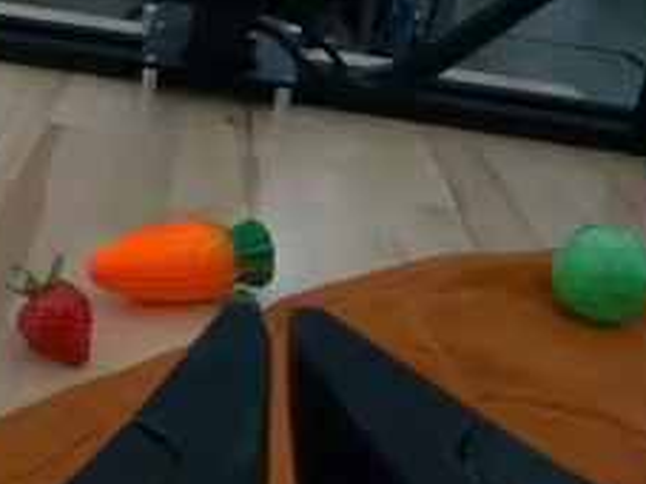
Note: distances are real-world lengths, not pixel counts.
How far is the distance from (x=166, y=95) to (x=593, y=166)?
34.6 centimetres

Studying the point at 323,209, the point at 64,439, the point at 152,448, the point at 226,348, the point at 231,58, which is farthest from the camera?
the point at 231,58

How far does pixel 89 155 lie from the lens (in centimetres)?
59.9

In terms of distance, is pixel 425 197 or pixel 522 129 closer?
pixel 425 197

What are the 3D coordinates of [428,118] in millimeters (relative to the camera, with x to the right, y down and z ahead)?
(85, -104, 788)

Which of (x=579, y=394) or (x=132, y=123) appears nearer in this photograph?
(x=579, y=394)

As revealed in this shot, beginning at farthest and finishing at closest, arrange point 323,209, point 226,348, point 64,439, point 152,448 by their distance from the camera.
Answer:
point 323,209 → point 64,439 → point 226,348 → point 152,448

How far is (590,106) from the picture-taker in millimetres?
852

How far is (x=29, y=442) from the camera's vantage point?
1.105 feet

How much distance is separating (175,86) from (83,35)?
0.107 m

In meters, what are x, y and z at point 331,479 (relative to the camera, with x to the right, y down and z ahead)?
(0.000, 0.022, 0.087)

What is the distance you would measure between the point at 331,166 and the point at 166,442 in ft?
1.943

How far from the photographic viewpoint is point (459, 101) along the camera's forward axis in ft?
2.599

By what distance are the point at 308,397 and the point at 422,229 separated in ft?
1.641

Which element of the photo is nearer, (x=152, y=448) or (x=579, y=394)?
(x=152, y=448)

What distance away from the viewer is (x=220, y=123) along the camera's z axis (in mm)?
692

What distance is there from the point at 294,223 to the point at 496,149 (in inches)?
10.31

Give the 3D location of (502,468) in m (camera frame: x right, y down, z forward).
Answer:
(0.013, 0.016, 0.070)

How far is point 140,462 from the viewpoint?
67mm

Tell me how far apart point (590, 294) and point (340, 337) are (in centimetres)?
43.0

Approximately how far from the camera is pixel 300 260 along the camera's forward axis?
0.514 meters

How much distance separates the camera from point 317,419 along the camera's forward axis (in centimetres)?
9.0

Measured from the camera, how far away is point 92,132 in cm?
63.6
